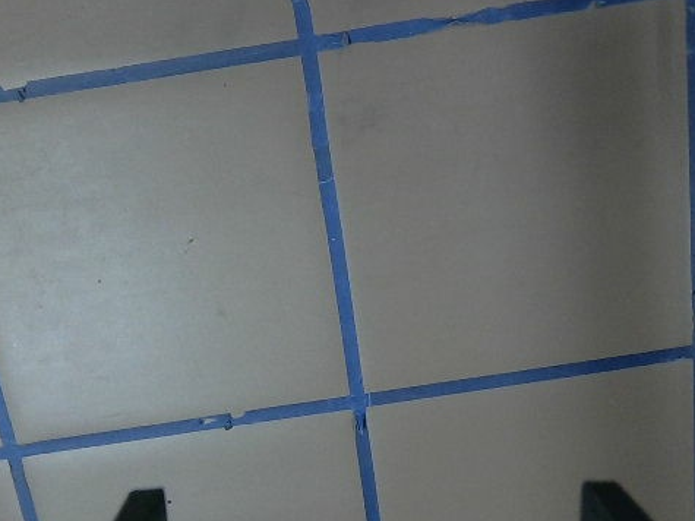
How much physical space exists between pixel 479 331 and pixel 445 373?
38 mm

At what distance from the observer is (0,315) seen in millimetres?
444

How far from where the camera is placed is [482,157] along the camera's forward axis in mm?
435

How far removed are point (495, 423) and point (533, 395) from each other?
33 mm

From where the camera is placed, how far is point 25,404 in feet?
1.513

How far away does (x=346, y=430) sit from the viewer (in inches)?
18.82

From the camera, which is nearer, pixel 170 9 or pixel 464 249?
pixel 170 9

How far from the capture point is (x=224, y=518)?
1.611 feet

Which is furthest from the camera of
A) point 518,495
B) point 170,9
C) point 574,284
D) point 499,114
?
point 518,495

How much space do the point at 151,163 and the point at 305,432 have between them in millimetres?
212

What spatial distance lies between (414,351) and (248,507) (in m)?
0.167

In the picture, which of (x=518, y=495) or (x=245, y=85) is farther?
(x=518, y=495)

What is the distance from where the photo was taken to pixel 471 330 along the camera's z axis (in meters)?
0.464

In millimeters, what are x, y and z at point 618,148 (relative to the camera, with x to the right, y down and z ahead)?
(173, -72, 438)

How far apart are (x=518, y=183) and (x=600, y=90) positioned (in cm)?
7.6

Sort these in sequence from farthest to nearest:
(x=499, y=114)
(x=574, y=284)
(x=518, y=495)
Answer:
(x=518, y=495) → (x=574, y=284) → (x=499, y=114)

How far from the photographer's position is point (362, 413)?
1.558 feet

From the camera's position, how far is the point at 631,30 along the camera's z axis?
0.420 m

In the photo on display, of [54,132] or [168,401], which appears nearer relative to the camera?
[54,132]

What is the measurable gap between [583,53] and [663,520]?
13.53 inches

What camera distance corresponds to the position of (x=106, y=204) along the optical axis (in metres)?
0.430

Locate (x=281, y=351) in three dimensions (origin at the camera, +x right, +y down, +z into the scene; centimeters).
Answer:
(-4.5, 6.2, 46.1)

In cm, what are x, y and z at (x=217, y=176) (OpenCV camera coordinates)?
(-8.3, -5.4, 42.9)
